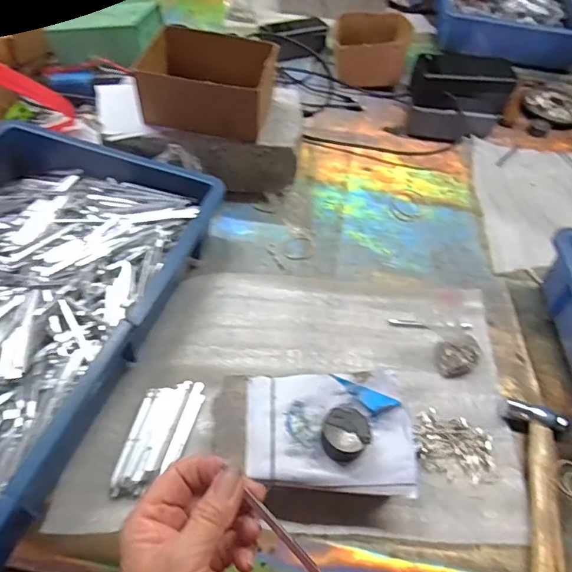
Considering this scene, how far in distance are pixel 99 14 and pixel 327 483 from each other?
705mm

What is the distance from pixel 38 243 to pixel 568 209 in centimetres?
66.3

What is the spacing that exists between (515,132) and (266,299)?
1.742 ft

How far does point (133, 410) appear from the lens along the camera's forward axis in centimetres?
42.6

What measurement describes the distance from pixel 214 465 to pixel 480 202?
513mm

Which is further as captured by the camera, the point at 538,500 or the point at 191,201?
the point at 191,201

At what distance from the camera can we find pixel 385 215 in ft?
2.032

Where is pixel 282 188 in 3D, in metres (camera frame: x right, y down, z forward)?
(-0.005, -0.128, 0.616)

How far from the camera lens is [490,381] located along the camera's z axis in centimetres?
47.9

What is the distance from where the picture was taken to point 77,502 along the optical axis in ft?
1.228

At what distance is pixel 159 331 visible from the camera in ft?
1.544

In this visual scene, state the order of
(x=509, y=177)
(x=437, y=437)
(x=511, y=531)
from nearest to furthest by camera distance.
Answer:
1. (x=511, y=531)
2. (x=437, y=437)
3. (x=509, y=177)

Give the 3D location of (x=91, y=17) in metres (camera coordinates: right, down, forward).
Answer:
(-0.282, -0.390, 0.683)

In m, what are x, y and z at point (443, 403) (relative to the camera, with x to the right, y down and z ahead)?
(0.154, 0.115, 0.460)

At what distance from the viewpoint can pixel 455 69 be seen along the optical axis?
2.383 feet

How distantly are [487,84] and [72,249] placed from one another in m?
0.638

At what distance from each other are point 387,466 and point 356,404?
0.055m

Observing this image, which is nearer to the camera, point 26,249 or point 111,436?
point 111,436

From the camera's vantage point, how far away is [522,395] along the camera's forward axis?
0.469 meters

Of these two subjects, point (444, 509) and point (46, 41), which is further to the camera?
point (46, 41)

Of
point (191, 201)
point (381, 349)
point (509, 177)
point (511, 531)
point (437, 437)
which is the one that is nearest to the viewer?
point (511, 531)

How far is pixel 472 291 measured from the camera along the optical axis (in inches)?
21.27

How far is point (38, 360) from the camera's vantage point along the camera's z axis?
0.414 meters
